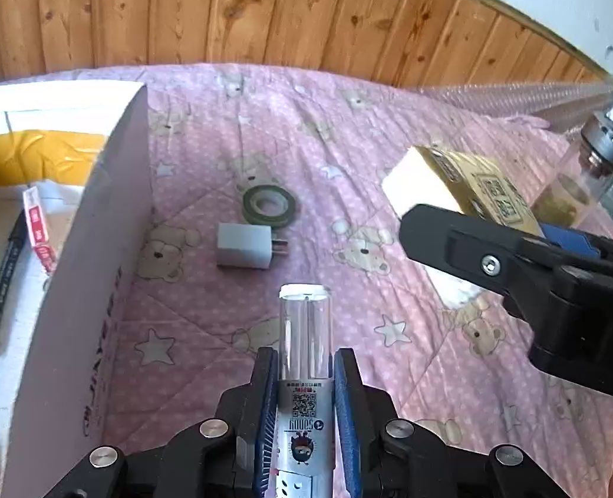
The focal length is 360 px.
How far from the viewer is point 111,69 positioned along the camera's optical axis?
1.463 ft

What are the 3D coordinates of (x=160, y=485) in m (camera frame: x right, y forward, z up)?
(-0.029, 0.057, -0.047)

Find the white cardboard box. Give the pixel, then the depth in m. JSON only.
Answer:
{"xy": [113, 251], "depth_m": 0.186}

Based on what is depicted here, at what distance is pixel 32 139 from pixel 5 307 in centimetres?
13.6

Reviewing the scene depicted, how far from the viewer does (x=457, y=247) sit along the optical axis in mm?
97

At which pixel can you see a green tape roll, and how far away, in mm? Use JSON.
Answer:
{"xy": [270, 204], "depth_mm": 328}

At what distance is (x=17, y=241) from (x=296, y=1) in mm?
471

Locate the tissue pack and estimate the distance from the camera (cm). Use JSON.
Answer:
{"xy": [461, 181], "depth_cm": 11.5}

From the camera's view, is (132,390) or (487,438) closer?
(132,390)

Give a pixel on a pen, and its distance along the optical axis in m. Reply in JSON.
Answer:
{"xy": [4, 281], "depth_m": 0.208}

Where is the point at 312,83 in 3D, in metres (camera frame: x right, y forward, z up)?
(0.009, 0.512, 0.250)

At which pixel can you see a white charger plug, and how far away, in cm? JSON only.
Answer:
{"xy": [246, 247], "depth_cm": 27.3}

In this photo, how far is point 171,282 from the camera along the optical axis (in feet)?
0.856

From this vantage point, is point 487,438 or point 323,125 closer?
point 487,438

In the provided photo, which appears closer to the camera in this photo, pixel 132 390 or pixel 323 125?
pixel 132 390

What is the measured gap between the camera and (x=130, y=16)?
1.340 feet

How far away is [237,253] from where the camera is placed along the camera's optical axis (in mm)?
272

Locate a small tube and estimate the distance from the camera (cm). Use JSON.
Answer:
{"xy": [306, 328], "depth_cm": 12.0}

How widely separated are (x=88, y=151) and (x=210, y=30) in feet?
1.083

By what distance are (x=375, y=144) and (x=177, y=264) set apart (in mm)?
292

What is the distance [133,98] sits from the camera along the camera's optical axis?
0.198 metres

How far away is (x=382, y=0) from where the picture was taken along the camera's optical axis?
0.456m

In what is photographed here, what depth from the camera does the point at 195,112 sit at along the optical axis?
410 millimetres
